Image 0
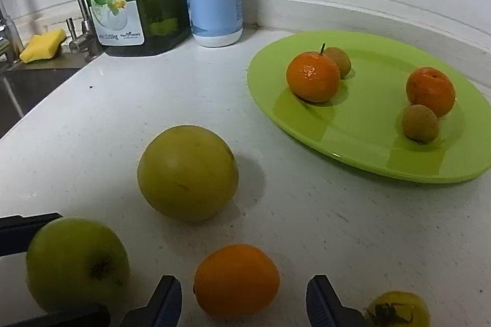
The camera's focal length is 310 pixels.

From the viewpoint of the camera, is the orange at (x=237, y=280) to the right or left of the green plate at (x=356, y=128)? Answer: left
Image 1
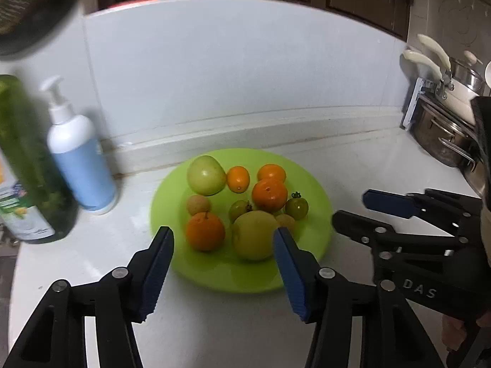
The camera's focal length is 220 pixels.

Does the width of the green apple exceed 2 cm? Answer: yes
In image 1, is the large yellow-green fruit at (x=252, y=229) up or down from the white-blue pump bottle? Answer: down
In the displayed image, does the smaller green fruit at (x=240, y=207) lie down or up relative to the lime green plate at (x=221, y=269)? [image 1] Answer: up
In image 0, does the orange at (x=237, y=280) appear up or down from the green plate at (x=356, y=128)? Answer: down
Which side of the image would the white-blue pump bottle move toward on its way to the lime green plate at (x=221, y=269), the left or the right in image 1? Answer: right
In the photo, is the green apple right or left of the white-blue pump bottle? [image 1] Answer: right
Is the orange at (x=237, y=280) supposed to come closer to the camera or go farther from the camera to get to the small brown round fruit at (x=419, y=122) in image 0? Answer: farther
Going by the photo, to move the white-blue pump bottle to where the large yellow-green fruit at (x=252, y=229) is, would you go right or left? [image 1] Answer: right
